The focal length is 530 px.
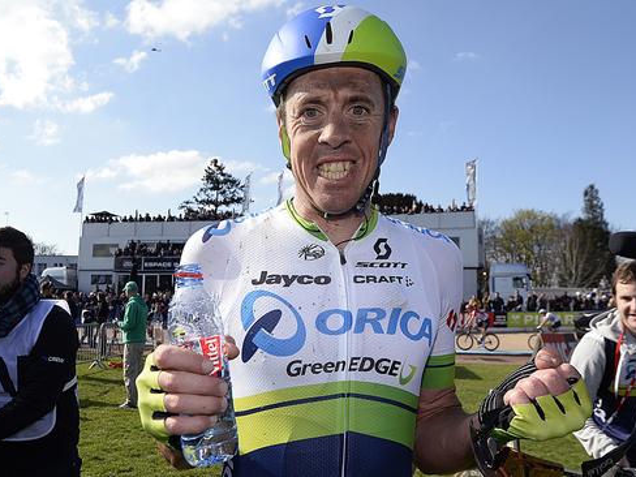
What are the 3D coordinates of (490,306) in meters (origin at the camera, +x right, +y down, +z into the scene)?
(11.17, 4.42, 33.59)

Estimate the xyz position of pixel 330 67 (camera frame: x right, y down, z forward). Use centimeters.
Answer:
(6, -75, 230)

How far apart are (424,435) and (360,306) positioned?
0.67 metres

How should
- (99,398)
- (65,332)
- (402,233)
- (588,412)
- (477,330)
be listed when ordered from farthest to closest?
1. (477,330)
2. (99,398)
3. (65,332)
4. (402,233)
5. (588,412)

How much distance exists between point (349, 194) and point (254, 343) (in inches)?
29.2

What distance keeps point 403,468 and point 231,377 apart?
816 millimetres

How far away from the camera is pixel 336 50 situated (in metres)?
2.27

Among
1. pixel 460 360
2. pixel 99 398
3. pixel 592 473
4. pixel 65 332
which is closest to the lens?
pixel 592 473

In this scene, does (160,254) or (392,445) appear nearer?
(392,445)

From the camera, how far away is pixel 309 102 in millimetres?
2300

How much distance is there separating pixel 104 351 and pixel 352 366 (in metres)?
18.8

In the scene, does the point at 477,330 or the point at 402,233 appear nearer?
the point at 402,233

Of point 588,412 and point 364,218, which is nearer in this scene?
point 588,412

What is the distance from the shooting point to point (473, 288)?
4430 cm

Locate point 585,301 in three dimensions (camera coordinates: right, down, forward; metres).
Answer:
(17.78, 4.19, 34.15)

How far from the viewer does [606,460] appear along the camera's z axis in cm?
209

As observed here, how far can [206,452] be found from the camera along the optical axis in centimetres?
181

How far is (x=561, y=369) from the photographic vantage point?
1.75 m

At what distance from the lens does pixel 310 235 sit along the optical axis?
7.79 feet

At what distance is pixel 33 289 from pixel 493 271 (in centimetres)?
3776

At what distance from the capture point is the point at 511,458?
1.99 meters

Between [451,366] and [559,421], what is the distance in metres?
0.78

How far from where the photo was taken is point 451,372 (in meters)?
2.39
